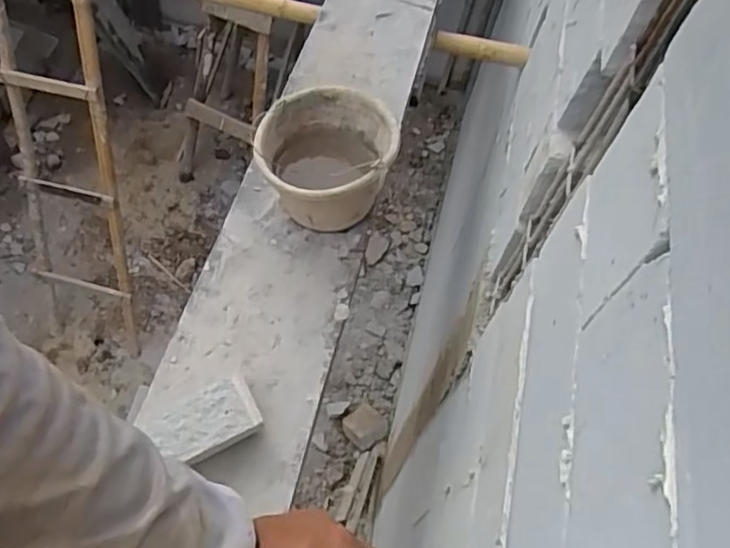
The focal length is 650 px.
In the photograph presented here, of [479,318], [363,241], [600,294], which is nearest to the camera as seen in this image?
[600,294]

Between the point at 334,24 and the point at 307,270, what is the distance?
836mm

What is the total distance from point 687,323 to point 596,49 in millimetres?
670

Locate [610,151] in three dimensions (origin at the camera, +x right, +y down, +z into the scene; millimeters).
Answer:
(308, -159, 841)

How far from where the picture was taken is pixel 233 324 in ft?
4.070

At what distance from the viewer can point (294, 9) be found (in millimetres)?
1937

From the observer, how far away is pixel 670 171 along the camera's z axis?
2.107 ft

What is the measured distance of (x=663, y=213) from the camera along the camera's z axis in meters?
0.629

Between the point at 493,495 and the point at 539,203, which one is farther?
the point at 539,203

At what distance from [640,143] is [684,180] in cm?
13.9

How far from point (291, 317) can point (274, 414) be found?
0.187 metres

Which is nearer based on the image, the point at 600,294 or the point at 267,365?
the point at 600,294

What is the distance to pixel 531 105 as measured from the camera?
161.8 cm

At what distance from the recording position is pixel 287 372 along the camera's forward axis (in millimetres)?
1194

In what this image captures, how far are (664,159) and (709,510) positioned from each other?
0.344 meters

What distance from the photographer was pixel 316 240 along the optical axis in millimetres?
1349

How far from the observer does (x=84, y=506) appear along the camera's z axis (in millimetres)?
312

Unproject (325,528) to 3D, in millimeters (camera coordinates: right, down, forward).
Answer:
(-28, 161, 430)

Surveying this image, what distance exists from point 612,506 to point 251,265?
0.876 meters

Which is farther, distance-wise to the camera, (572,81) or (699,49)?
(572,81)

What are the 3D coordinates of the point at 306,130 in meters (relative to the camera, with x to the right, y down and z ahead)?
(-0.131, -0.314, 1.377)

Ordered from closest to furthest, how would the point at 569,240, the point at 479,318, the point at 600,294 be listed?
1. the point at 600,294
2. the point at 569,240
3. the point at 479,318

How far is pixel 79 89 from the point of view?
7.147ft
